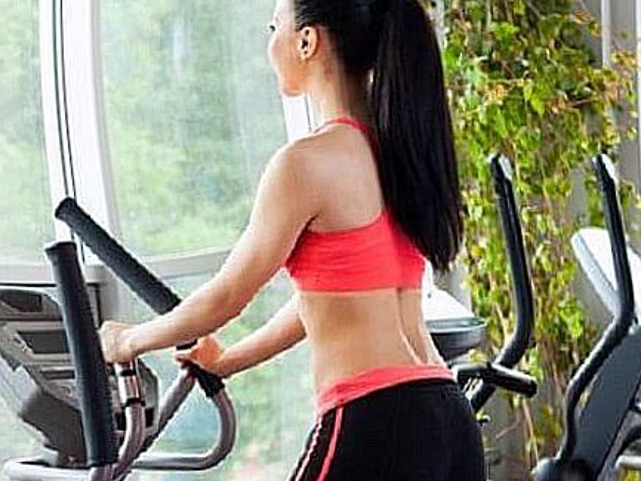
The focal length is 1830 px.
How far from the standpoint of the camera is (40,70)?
428 centimetres

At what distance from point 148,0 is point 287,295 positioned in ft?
2.88

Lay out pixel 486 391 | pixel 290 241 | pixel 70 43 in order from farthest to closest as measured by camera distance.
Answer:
pixel 70 43 > pixel 486 391 > pixel 290 241

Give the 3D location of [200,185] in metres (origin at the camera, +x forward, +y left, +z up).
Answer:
(4.59, 0.30, 0.14)

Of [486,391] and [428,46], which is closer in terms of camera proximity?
[428,46]

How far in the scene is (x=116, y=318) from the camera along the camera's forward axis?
4248 millimetres

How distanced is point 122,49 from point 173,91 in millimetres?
192

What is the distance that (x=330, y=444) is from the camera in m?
2.67

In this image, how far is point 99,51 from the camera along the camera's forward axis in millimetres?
4280

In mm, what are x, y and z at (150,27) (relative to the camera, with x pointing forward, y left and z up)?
(4501, 419, 525)

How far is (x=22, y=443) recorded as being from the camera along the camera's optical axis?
4157mm

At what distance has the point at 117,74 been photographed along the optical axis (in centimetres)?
441

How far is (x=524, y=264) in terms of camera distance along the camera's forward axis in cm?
359

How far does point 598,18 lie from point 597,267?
1.38m

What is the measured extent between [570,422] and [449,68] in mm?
1504

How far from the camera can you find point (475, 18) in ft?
16.0

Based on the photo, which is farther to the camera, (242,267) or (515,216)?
(515,216)

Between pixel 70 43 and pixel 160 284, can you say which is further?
pixel 70 43

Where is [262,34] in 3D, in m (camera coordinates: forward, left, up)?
(4.80, 0.15, 0.54)

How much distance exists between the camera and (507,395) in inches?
197

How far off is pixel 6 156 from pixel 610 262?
54.4 inches

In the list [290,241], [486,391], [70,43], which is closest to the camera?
[290,241]

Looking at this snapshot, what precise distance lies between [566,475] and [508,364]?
297 mm
